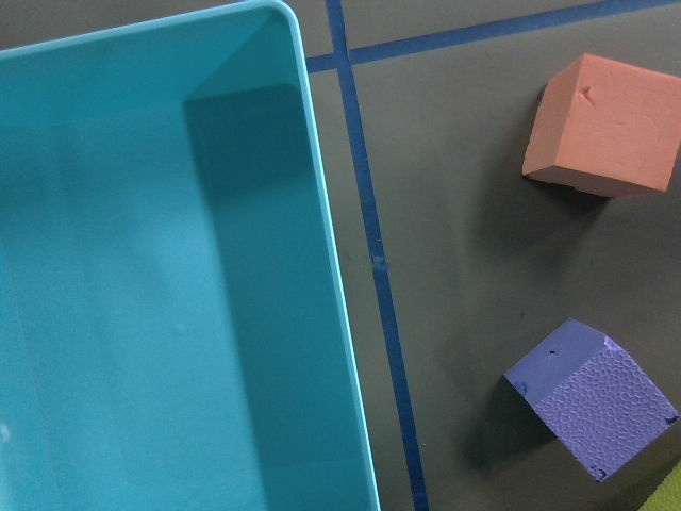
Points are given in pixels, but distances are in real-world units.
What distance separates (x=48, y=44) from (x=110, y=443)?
26.0cm

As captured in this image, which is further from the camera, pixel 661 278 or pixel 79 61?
pixel 661 278

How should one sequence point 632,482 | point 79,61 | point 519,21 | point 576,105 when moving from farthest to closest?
point 632,482 > point 519,21 > point 576,105 > point 79,61

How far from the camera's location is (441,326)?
1.097 feet

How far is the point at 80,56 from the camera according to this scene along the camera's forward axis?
0.239 meters

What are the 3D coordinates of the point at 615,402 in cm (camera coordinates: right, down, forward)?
(15.4, 8.1, 27.6)

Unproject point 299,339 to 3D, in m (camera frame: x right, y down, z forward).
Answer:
(-0.028, 0.055, 0.338)

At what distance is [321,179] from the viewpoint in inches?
9.04

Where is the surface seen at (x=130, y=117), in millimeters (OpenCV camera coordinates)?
(-139, -93, 327)

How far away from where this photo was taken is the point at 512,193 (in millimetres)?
325

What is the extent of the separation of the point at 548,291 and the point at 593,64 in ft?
0.467

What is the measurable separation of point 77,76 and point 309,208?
0.150 metres

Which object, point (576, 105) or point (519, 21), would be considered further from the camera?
point (519, 21)

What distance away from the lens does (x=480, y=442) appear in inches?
13.41

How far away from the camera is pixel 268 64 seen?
288 millimetres

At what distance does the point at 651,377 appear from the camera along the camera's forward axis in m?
0.333

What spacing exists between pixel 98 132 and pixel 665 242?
1.253 feet

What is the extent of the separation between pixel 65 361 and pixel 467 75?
333 mm

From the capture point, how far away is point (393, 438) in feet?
1.122

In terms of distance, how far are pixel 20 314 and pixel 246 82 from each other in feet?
0.729

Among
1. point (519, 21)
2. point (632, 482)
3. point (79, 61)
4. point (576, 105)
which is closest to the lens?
point (79, 61)

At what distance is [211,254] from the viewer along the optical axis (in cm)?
33.4

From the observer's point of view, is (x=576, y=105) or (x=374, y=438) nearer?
(x=576, y=105)
